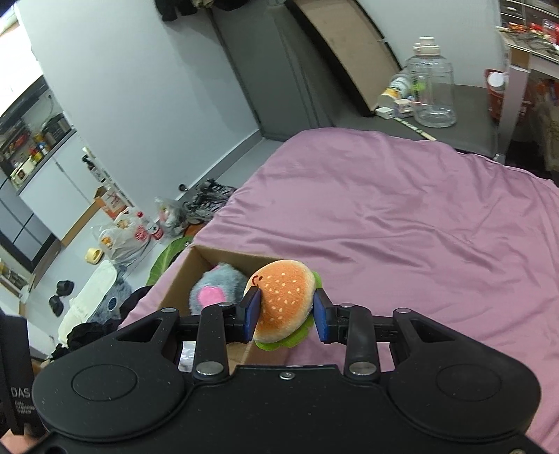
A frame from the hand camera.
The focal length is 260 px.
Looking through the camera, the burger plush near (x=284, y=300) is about 5.0 inches away.
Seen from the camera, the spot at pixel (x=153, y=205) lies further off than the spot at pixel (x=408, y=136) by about 29.4 inches.
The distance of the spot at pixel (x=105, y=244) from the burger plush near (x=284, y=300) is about 53.8 inches.
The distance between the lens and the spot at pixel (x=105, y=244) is 43.9 inches.
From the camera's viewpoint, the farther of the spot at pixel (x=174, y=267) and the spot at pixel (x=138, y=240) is the spot at pixel (x=138, y=240).
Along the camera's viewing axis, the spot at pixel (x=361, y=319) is 3.4 inches out.
